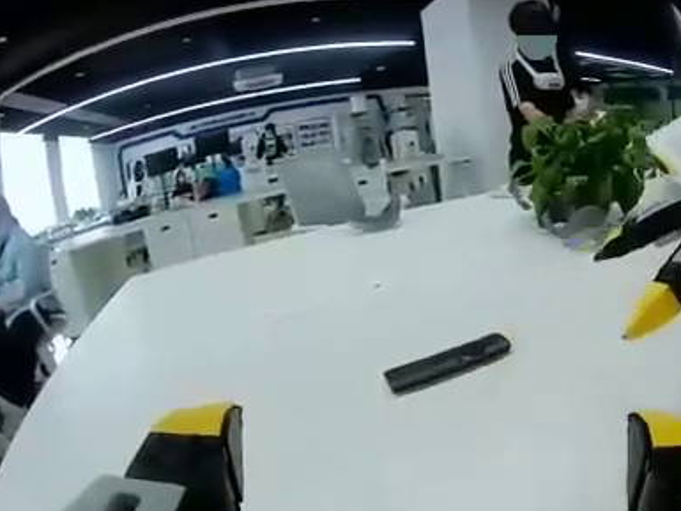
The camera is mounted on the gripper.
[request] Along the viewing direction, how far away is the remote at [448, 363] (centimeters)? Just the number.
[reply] 39.3
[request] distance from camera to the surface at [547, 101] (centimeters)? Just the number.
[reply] 132.1
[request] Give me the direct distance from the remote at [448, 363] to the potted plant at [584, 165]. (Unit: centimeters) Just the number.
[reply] 57.8
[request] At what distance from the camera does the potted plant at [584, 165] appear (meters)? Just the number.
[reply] 0.662
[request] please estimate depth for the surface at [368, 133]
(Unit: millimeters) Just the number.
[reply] 3492
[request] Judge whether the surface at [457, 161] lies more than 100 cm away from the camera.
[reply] Yes
